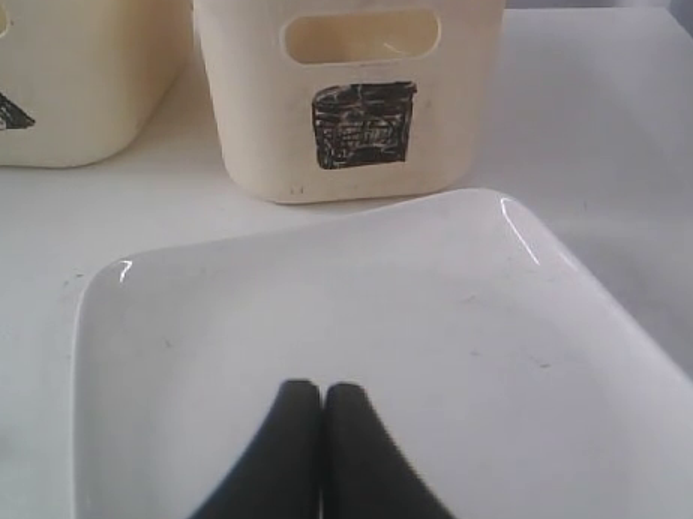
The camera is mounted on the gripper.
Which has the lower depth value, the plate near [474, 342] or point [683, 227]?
The plate near [474, 342]
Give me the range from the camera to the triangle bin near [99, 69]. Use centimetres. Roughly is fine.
47 cm
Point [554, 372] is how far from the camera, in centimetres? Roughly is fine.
35 cm
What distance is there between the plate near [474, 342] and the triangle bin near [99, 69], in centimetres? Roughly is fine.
29 cm
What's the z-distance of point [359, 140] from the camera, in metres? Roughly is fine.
0.43 m
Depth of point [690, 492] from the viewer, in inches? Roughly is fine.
12 in
